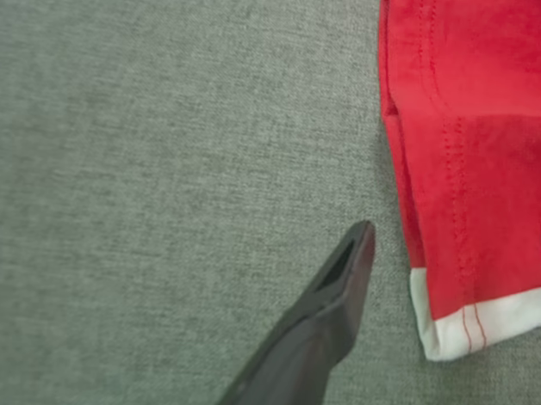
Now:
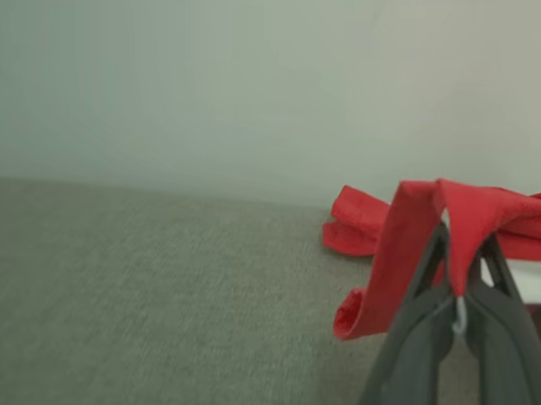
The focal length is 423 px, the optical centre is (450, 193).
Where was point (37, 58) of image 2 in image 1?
out of view
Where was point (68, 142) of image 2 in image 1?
out of view
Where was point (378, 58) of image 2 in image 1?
out of view
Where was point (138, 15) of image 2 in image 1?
out of view
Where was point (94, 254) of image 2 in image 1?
out of view
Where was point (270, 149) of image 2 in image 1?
out of view
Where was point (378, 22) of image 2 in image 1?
out of view
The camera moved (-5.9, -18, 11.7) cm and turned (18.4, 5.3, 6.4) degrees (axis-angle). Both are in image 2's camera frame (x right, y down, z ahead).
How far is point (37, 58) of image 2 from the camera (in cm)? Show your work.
Same point in image 1: out of view, so can't triangulate
Estimated depth ~ 30.9 cm
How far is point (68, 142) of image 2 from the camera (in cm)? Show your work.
Same point in image 1: out of view, so can't triangulate
Estimated depth ~ 34.3 cm
